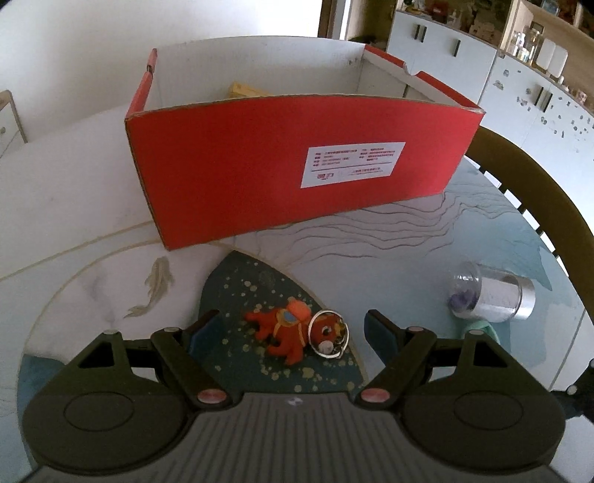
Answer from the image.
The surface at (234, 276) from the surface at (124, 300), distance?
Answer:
Somewhere around 3 inches.
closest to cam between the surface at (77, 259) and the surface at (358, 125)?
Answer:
The closer one is the surface at (358, 125).
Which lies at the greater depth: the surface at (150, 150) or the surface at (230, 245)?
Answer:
The surface at (230, 245) is further away.
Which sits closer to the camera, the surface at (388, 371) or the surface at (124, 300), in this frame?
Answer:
Looks like the surface at (388, 371).
